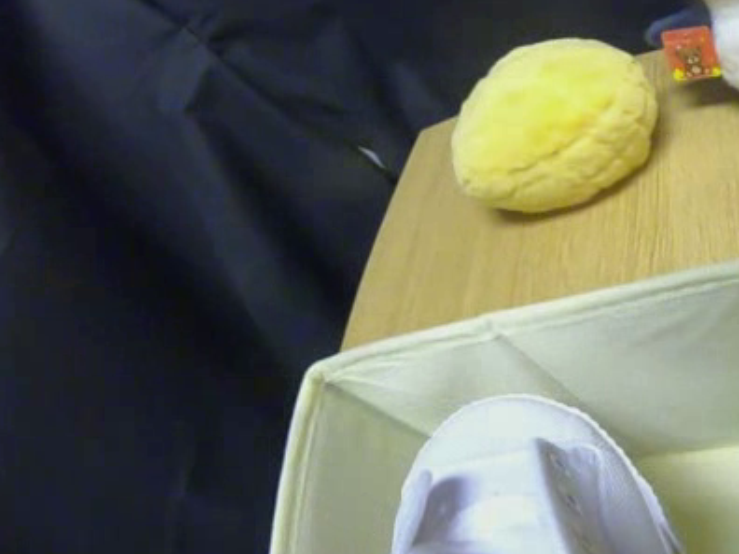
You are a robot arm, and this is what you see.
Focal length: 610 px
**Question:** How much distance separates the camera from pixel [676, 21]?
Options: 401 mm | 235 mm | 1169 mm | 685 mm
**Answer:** 401 mm

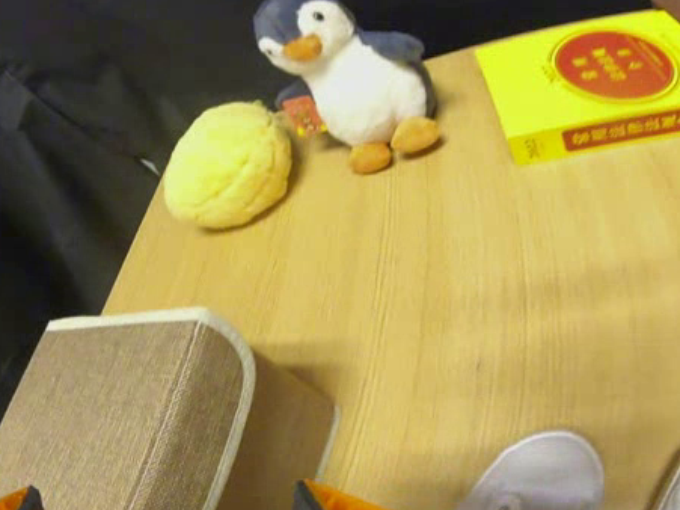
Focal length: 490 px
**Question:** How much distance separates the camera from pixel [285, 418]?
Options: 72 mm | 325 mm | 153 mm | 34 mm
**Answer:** 325 mm

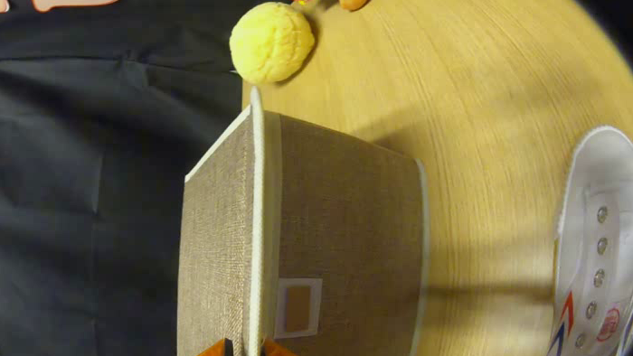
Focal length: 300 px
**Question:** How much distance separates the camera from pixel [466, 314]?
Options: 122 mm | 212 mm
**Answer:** 212 mm

